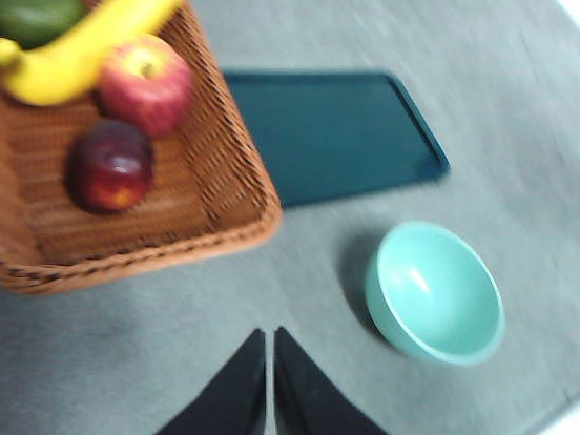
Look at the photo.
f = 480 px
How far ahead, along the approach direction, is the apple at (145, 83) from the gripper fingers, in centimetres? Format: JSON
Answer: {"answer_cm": 25.9}
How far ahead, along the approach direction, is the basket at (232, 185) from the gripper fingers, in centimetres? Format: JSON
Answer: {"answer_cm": 26.0}
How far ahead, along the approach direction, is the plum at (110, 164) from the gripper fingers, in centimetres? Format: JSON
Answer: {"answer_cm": 20.2}
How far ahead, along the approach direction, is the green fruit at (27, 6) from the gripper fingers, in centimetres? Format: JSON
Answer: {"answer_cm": 29.1}
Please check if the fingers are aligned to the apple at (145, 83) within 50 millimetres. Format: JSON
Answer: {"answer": false}
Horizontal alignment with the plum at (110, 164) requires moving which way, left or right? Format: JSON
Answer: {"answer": "left"}
